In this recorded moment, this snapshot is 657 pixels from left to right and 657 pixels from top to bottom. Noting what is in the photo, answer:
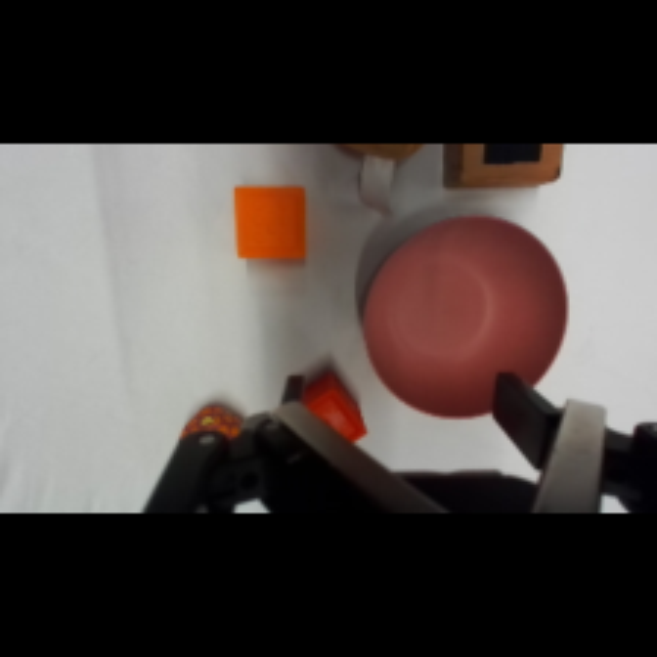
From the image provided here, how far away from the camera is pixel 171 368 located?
14.02 inches

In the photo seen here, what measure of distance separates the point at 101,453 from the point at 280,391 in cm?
19.8

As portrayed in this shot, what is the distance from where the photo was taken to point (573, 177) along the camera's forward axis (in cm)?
33.7

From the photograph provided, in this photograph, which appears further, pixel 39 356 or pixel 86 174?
pixel 39 356

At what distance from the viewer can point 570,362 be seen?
0.378 m

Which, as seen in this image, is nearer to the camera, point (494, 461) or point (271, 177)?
point (271, 177)

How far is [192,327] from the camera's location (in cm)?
34.9

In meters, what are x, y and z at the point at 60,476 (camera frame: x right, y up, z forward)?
(-0.283, -0.151, 0.372)

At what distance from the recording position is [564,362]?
377 mm

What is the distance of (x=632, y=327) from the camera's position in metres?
0.373

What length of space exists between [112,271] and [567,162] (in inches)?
17.34

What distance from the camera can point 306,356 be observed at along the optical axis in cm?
36.2

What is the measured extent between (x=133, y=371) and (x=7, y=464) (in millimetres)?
169

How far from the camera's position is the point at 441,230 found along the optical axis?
0.972ft

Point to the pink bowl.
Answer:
(464, 315)

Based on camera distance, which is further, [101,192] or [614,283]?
[614,283]

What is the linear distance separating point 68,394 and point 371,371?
0.305m

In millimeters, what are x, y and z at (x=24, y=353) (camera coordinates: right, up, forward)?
(-296, -20, 344)

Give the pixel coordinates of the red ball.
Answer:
(215, 426)
